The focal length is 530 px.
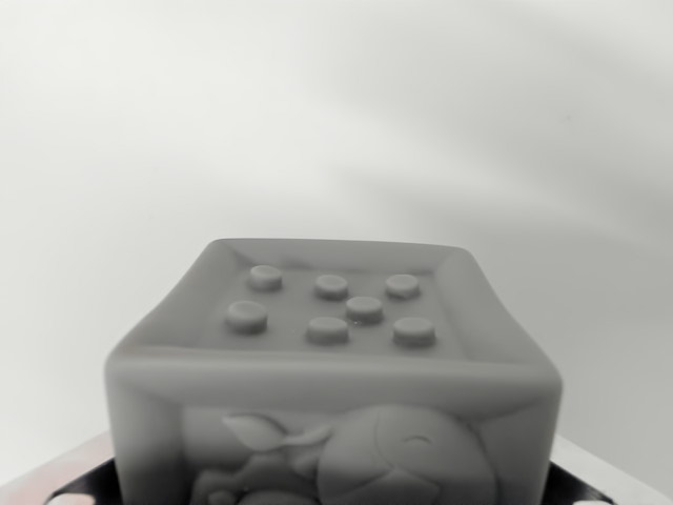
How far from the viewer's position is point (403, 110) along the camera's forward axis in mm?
211

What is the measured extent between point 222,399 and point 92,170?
182mm

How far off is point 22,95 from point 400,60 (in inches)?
5.83

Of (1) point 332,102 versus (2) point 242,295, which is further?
(1) point 332,102

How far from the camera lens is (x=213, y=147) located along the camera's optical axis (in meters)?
0.22

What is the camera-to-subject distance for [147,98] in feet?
0.69

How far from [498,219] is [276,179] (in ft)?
0.31

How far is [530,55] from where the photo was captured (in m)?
0.20

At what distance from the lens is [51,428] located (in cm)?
25.3

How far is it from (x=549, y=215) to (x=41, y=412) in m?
0.25

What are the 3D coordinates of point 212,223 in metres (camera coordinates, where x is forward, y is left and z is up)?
(0.225, 0.056, 0.013)

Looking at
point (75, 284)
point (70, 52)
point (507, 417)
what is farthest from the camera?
point (75, 284)

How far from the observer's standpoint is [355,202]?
0.22 m

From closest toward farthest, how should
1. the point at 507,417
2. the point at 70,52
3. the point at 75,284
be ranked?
the point at 507,417 < the point at 70,52 < the point at 75,284

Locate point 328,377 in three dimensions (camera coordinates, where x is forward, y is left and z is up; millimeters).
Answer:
(67, 2, -16)

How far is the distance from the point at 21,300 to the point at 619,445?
282 mm

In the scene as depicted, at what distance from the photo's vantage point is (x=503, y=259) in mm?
229

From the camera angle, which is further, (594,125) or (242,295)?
(594,125)

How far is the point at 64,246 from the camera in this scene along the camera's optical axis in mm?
228

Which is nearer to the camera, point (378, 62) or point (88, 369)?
point (378, 62)

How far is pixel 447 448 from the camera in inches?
2.72

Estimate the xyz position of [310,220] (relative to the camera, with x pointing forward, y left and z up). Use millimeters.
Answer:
(225, 14, 14)
